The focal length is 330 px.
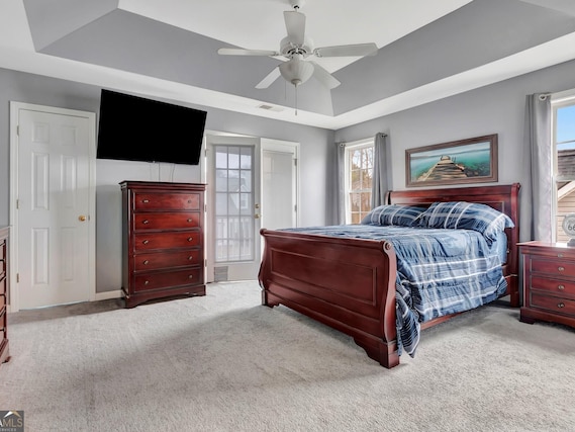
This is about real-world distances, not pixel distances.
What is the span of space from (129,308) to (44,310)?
0.86 metres

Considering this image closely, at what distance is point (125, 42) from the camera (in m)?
3.21

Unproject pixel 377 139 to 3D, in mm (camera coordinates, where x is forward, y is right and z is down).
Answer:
(4915, 1350, -1156)

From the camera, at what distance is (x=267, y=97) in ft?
14.2

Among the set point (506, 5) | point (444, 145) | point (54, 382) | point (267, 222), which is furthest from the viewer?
point (267, 222)

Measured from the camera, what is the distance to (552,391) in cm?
186

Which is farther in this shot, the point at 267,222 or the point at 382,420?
the point at 267,222

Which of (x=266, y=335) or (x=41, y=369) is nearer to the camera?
(x=41, y=369)

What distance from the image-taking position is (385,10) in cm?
319

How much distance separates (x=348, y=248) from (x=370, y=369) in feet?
2.75

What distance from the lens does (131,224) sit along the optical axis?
11.4 feet

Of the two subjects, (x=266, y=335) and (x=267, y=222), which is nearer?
(x=266, y=335)

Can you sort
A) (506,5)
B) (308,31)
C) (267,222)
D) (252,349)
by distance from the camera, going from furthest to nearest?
(267,222) → (308,31) → (506,5) → (252,349)

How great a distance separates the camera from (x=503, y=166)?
368cm

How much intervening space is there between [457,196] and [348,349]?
2595mm

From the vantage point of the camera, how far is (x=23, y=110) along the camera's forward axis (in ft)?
10.9

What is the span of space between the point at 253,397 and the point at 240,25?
3.40 metres

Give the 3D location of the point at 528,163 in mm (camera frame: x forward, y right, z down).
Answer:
(3420, 2499, -546)

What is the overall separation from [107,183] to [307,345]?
295 cm

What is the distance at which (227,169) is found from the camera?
15.3 feet

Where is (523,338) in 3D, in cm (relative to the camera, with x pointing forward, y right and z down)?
(262, 188, 97)

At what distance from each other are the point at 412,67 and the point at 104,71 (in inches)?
133

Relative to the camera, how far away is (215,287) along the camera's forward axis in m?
4.34
